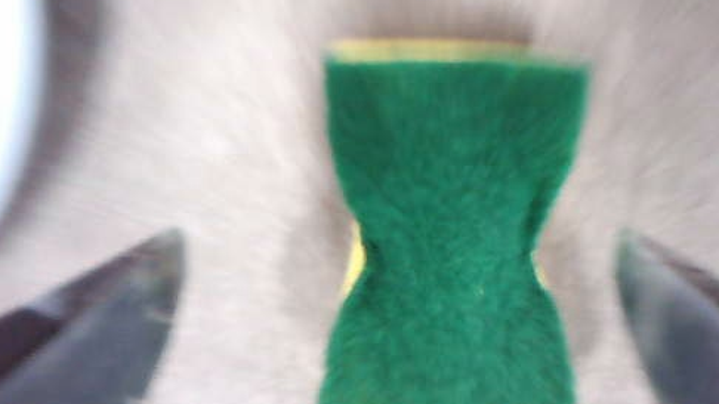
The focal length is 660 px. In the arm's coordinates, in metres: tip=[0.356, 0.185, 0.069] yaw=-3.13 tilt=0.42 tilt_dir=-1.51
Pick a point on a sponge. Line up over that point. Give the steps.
Sponge: at (454, 133)
Going straight down, the gripper lands at: (403, 228)
Offset right in the image ≈ 0.012 m
Offset up in the image ≈ 0.023 m
Image right, in the arm's axes = (cos(yaw), sin(yaw)) = (cos(-3.13), sin(-3.13)) = (-1.000, -0.012)
Image up, in the arm's axes = (-sin(yaw), cos(yaw)) = (0.012, -1.000)
Move = offset right × image right + offset up × image up = 0.012 × (-1.000, -0.012) + 0.023 × (0.012, -1.000) = (-0.012, -0.023) m
Target = tip + move = (0.356, 0.185) + (-0.012, -0.023) = (0.344, 0.162) m
Length of the move = √((-0.012)² + (-0.023)²) = 0.026 m
Lined up before moving (within 0.02 m)? 0.026 ≥ 0.02, so no
